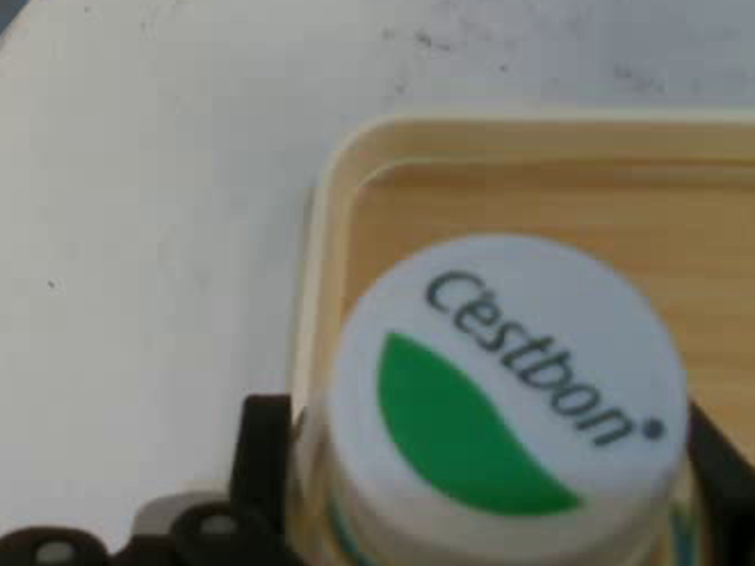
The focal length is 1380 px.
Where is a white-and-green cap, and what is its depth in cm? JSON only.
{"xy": [509, 395], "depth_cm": 14.2}
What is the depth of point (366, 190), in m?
0.346
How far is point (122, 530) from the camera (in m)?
0.338
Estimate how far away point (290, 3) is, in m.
0.375
